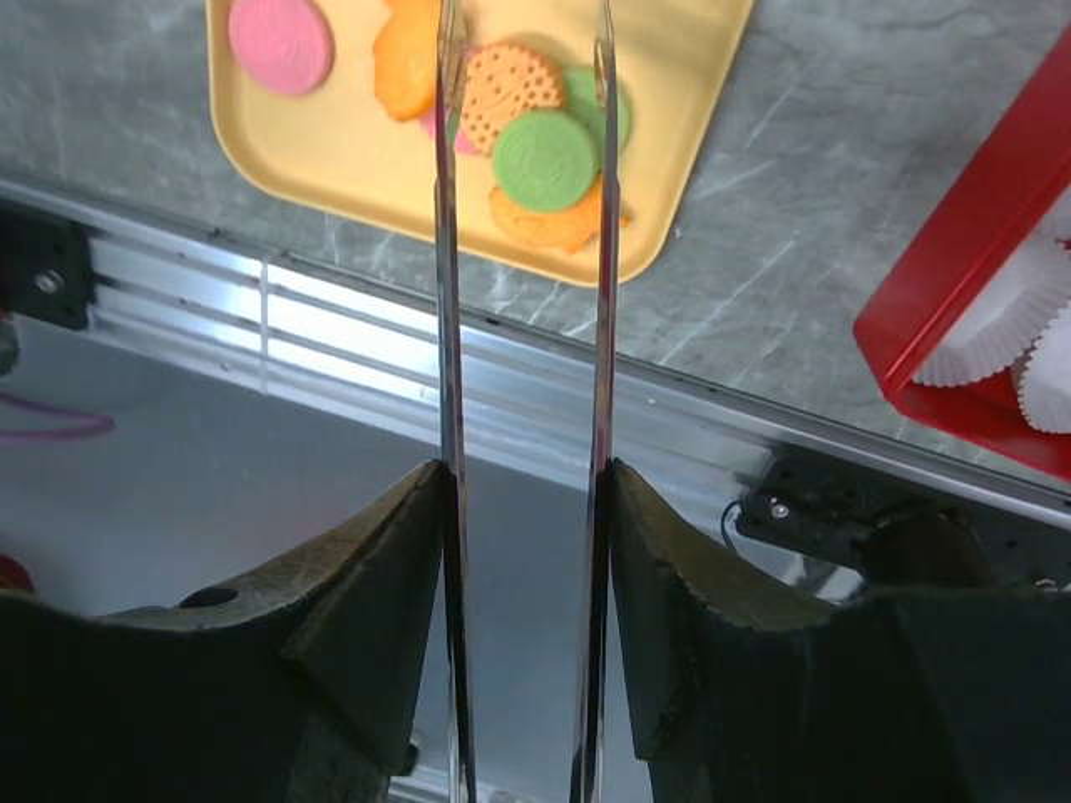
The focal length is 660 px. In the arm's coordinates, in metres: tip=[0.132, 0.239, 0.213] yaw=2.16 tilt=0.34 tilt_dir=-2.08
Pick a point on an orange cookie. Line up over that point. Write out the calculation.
Orange cookie: pixel (514, 79)
Where the gripper would land: (607, 219)
Gap right in the picture ≈ -0.039 m
Gap up in the picture ≈ 0.060 m
Picture right, in the arm's axes = (cos(yaw), sin(yaw)) = (cos(2.16), sin(2.16)) = (-0.556, 0.831)
Picture up, in the arm's axes = (-sin(yaw), cos(yaw)) = (-0.831, -0.556)
Move = gap right * picture right + gap up * picture up = -0.039 * (-0.556, 0.831) + 0.060 * (-0.831, -0.556) = (-0.028, -0.066) m
Target = tip + move = (0.132, 0.239) + (-0.028, -0.066) = (0.104, 0.173) m
Length of the move = sqrt((-0.028)^2 + (-0.066)^2) = 0.072 m
Lined up before the move (within 0.02 m)? 0.072 >= 0.02, so no
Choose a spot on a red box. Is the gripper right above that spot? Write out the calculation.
Red box: pixel (1016, 174)
Where the gripper would land: (607, 219)
Gap right in the picture ≈ 0.158 m
Gap up in the picture ≈ 0.031 m
Picture right, in the arm's axes = (cos(yaw), sin(yaw)) = (cos(2.16), sin(2.16)) = (-0.556, 0.831)
Picture up, in the arm's axes = (-sin(yaw), cos(yaw)) = (-0.831, -0.556)
Move = gap right * picture right + gap up * picture up = 0.158 * (-0.556, 0.831) + 0.031 * (-0.831, -0.556) = (-0.114, 0.114) m
Target = tip + move = (0.132, 0.239) + (-0.114, 0.114) = (0.018, 0.353) m
Length of the move = sqrt((-0.114)^2 + 0.114^2) = 0.161 m
Lined up (within 0.02 m)? 0.161 >= 0.02, so no
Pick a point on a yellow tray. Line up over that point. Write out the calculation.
Yellow tray: pixel (325, 149)
Where the gripper would land: (607, 219)
Gap right in the picture ≈ -0.139 m
Gap up in the picture ≈ 0.026 m
Picture right, in the arm's axes = (cos(yaw), sin(yaw)) = (cos(2.16), sin(2.16)) = (-0.556, 0.831)
Picture up, in the arm's axes = (-sin(yaw), cos(yaw)) = (-0.831, -0.556)
Move = gap right * picture right + gap up * picture up = -0.139 * (-0.556, 0.831) + 0.026 * (-0.831, -0.556) = (0.056, -0.130) m
Target = tip + move = (0.132, 0.239) + (0.056, -0.130) = (0.188, 0.109) m
Length of the move = sqrt(0.056^2 + (-0.130)^2) = 0.142 m
Lined up before the move (within 0.02 m)? 0.142 >= 0.02, so no
